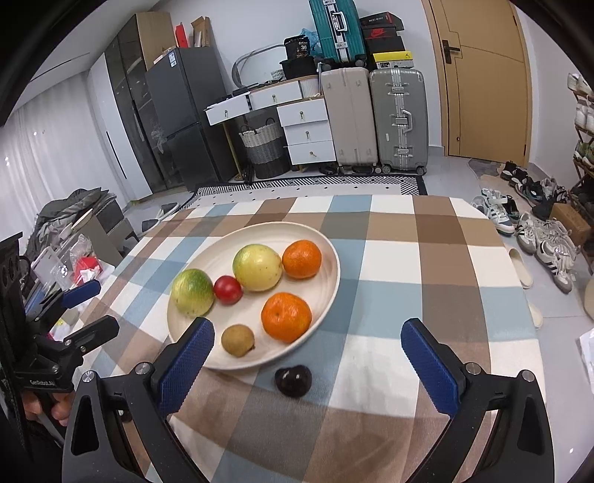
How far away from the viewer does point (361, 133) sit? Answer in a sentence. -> The depth is 134.9 cm.
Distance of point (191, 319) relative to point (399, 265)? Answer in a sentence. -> My estimate is 23.5 cm.
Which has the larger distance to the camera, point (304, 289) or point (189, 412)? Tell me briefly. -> Point (304, 289), by depth.
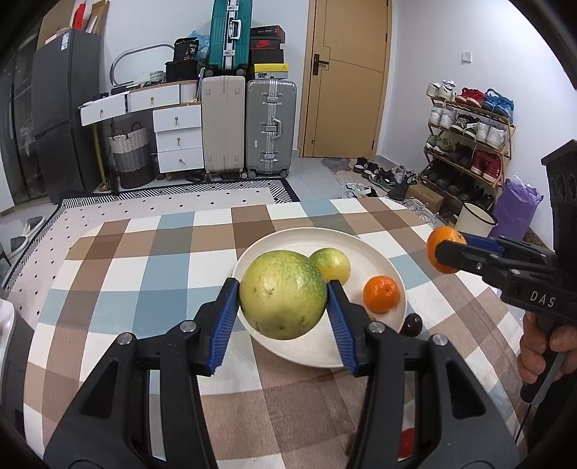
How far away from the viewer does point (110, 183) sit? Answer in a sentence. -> The depth is 140.6 cm.
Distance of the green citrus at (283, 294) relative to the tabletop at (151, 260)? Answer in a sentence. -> My estimate is 25.6 cm.
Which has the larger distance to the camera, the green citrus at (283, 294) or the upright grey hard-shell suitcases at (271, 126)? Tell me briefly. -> The upright grey hard-shell suitcases, by depth.
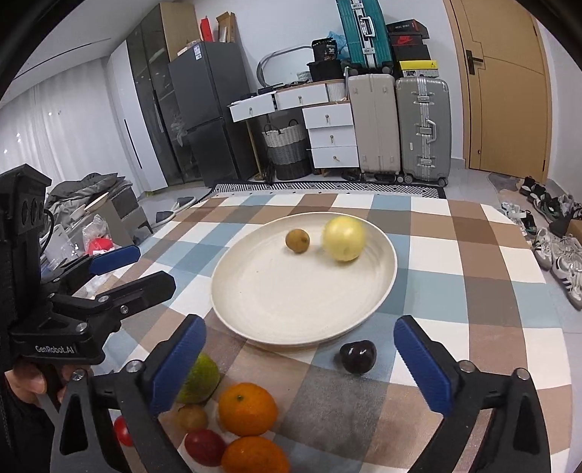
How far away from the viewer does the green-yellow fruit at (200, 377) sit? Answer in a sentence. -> The depth is 13.9 cm.
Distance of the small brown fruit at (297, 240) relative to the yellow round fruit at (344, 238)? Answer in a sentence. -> My estimate is 6.3 cm.
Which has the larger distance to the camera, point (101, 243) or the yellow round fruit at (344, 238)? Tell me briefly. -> Point (101, 243), by depth.
